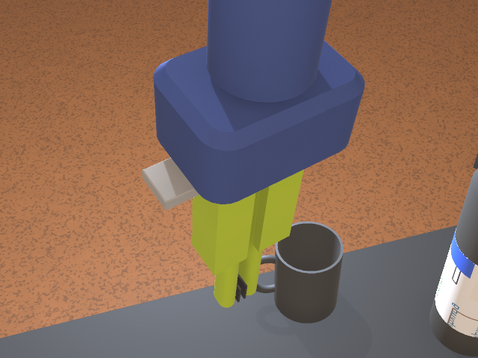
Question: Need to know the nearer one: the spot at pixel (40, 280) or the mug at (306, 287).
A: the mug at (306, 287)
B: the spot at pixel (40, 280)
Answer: A

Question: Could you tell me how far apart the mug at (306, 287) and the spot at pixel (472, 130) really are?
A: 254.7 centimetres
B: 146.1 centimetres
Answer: B

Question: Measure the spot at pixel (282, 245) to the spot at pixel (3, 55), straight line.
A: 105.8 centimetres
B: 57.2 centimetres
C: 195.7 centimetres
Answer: C

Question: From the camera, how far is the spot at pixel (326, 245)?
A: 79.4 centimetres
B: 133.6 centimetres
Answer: A

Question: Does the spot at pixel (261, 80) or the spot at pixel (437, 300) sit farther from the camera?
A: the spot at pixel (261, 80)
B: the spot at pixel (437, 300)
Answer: B

